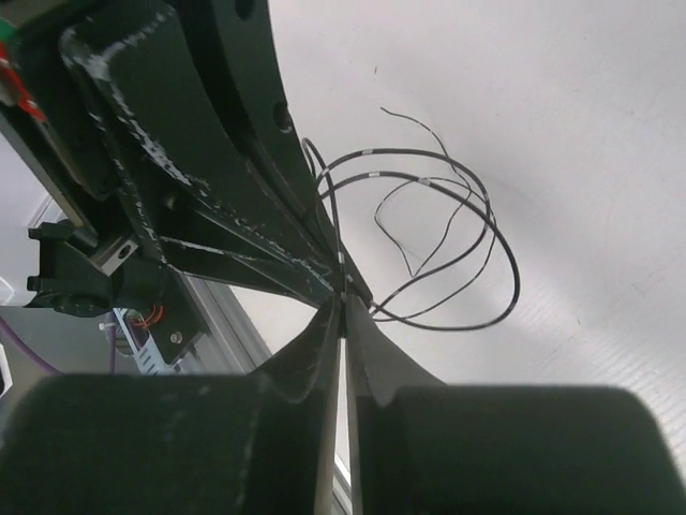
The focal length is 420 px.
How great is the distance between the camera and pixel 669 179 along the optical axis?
28.7 cm

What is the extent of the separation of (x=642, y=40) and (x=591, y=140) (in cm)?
8.1

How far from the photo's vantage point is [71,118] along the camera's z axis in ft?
0.305

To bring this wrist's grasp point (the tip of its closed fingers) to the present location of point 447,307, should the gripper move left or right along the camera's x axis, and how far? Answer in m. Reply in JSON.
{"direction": "right", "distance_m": 0.087}

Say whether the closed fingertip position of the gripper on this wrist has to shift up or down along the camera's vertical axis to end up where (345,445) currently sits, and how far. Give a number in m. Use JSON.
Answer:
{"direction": "down", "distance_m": 0.144}

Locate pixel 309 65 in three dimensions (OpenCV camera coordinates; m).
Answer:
(-0.039, -0.218, 0.460)

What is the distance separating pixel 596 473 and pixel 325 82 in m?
0.467

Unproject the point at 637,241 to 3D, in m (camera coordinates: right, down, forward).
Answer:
(0.205, -0.015, 0.290)

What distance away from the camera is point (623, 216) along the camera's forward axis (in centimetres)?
29.6

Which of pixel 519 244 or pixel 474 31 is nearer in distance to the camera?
pixel 519 244

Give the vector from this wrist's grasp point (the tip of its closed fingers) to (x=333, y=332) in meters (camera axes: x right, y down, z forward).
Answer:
(-0.001, 0.001, -0.037)

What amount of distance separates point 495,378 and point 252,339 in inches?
9.53

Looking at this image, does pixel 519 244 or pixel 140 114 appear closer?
pixel 140 114

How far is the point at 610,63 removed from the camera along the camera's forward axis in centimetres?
31.7

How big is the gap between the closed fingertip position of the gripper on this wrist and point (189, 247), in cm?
6.2

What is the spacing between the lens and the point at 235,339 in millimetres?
446

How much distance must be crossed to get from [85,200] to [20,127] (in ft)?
0.103

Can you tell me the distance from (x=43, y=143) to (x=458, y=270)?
297 millimetres

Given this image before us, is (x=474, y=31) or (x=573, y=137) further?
(x=474, y=31)

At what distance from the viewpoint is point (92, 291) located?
0.394 meters

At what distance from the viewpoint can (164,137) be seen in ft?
0.313

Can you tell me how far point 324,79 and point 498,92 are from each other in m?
0.187

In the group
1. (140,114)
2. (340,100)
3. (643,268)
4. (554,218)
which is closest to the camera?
(140,114)

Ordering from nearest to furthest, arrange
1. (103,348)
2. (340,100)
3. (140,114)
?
(140,114) → (340,100) → (103,348)

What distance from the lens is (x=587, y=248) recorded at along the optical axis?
11.95 inches

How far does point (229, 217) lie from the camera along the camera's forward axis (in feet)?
0.403

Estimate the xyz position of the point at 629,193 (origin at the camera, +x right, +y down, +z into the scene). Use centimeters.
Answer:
(20.5, -5.0, 29.7)
